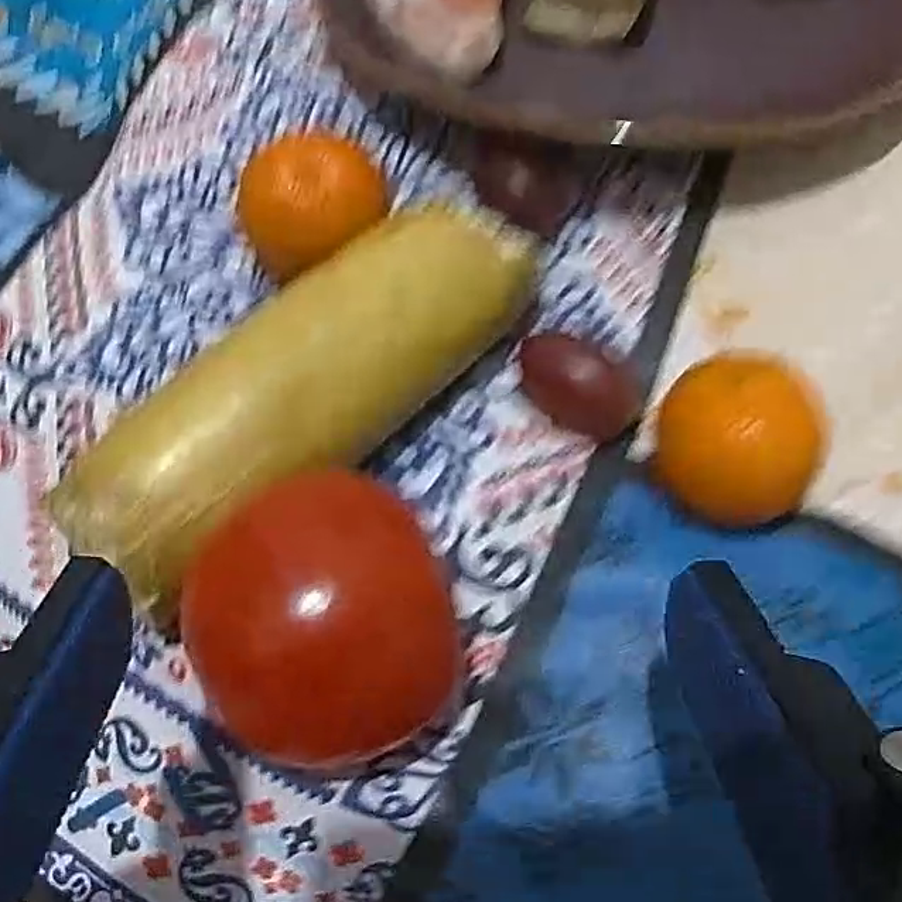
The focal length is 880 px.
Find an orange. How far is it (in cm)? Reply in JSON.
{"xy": [737, 424], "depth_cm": 14.4}
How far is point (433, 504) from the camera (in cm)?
16.7
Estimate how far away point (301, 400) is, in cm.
15.5
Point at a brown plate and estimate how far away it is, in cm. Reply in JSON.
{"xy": [728, 61], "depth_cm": 21.5}
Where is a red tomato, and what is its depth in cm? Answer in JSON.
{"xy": [320, 629], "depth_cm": 12.0}
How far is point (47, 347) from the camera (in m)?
0.206
